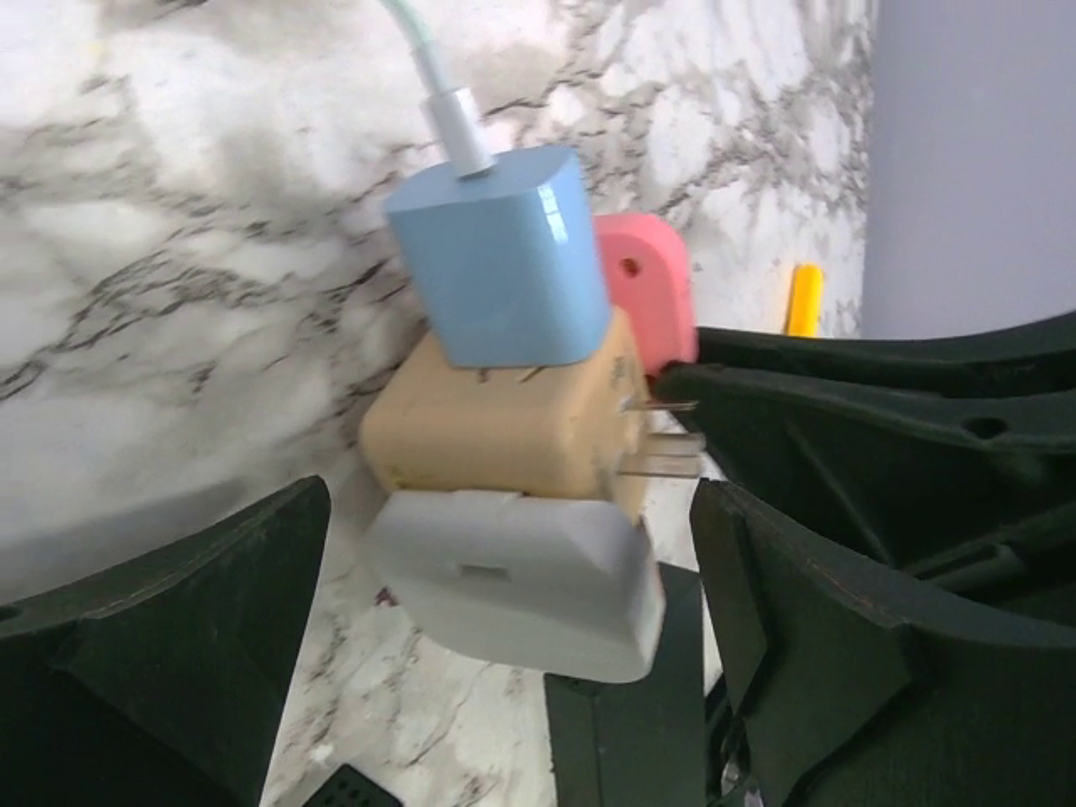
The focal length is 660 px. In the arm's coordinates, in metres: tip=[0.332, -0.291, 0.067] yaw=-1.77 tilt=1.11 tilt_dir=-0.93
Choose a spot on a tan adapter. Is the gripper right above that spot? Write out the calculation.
Tan adapter: pixel (550, 432)
Spot straight below the gripper: (513, 495)
Gap right in the picture ≈ -0.002 m
Gap up in the picture ≈ 0.016 m
Picture right, in the arm's axes = (cos(yaw), sin(yaw)) = (cos(-1.77), sin(-1.77)) = (-0.198, -0.980)
Picture up, in the arm's axes = (-sin(yaw), cos(yaw)) = (0.980, -0.198)
Move = gap right × picture right + gap up × picture up = -0.002 × (-0.198, -0.980) + 0.016 × (0.980, -0.198) = (0.016, -0.001) m
Goal = tip + move = (0.332, -0.291) + (0.016, -0.001) = (0.348, -0.292) m
Length of the move = √(0.016² + (-0.001)²) = 0.016 m
Lined up (within 0.02 m)? 0.016 < 0.02, so yes
